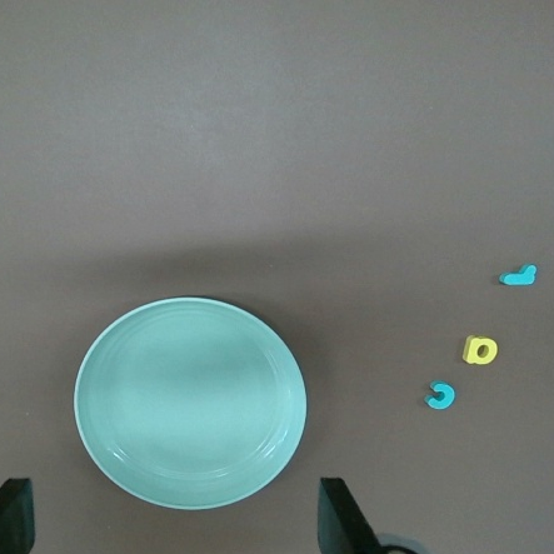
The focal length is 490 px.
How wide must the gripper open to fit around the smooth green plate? 7.7 inches.
